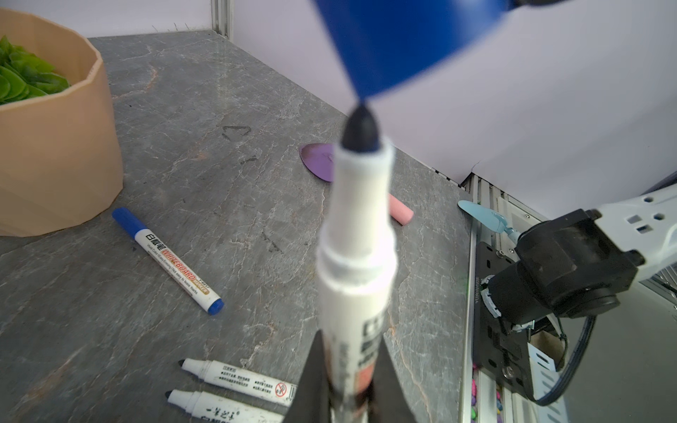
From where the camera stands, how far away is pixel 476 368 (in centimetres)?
27.0

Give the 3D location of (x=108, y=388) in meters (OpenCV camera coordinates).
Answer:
(-0.162, 0.117, 0.164)

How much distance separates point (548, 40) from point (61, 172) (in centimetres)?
64.0

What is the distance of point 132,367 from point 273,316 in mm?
104

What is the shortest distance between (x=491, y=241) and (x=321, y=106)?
41.5 cm

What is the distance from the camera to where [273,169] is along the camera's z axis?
350mm

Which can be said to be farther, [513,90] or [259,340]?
[513,90]

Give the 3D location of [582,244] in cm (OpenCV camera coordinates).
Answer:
(23.1, 3.3, 22.9)

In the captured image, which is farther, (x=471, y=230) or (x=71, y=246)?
(x=471, y=230)

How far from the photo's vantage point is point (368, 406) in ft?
0.207

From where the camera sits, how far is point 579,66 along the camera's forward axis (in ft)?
1.331

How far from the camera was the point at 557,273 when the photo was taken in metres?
0.234

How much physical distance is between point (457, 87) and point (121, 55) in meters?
0.599

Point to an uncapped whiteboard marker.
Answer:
[357, 226]

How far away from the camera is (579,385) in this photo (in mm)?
298

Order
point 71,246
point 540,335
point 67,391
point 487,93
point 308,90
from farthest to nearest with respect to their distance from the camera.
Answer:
point 308,90 → point 487,93 → point 540,335 → point 71,246 → point 67,391

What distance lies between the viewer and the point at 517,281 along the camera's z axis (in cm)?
28.7

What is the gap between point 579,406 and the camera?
28.0 cm
